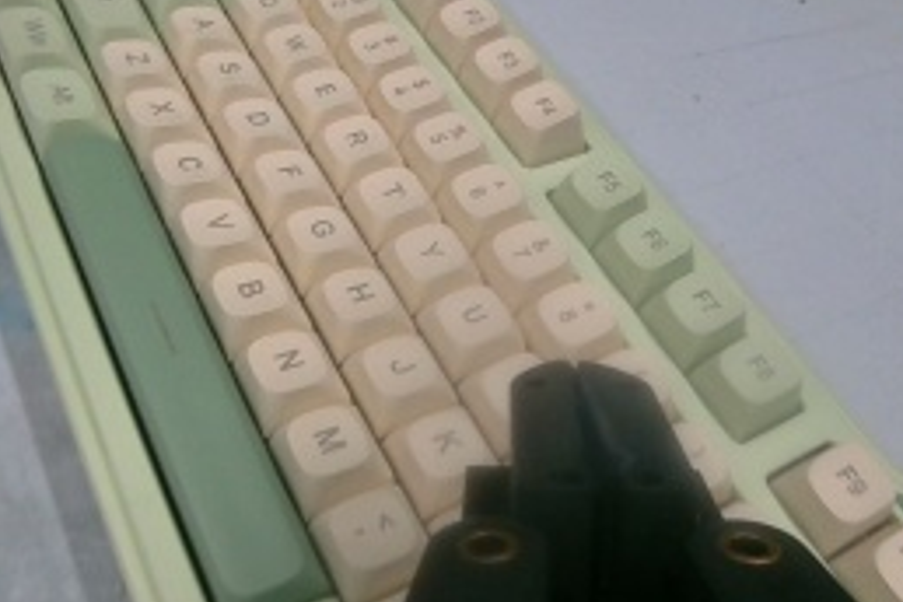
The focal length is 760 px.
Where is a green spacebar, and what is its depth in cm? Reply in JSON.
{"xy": [229, 495], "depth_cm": 12.9}
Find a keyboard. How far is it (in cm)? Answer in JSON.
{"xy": [337, 218], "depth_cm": 16.5}
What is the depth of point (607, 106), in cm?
25.8
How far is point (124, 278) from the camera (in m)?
0.15
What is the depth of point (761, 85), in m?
0.28
